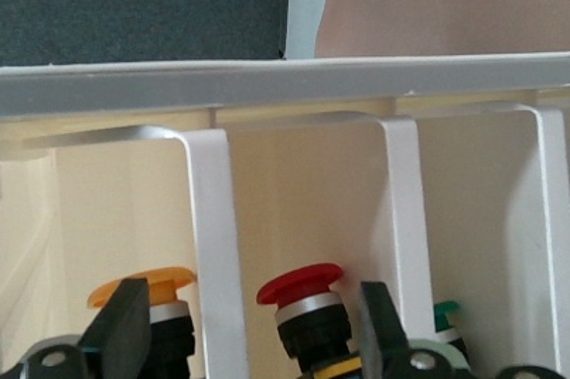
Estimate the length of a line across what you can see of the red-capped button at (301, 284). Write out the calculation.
Actual span ≈ 3.8 cm
Opposite edges: (258, 300), (343, 269)
Span in the image = √((343 - 258)² + (300 - 269)²) = 90 px
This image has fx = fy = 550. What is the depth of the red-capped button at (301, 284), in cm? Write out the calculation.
Depth = focal length · actual span / span in the image = 550 · 3.8 / 90 = 23.2 cm
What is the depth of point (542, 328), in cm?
21.8
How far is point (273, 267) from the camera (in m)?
0.246
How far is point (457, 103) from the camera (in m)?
0.202
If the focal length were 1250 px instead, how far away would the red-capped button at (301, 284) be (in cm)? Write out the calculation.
Depth = focal length · actual span / span in the image = 1250 · 3.8 / 90 = 52.8 cm
